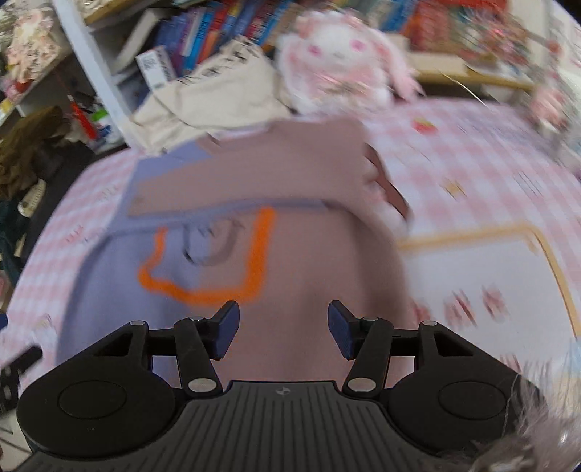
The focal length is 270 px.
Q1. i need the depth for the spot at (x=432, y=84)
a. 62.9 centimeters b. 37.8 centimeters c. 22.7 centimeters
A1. b.

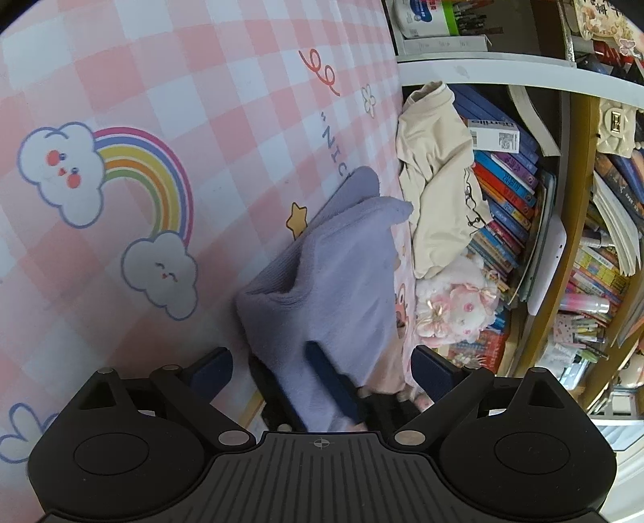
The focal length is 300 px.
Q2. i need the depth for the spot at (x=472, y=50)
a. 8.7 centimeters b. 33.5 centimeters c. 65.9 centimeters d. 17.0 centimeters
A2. b.

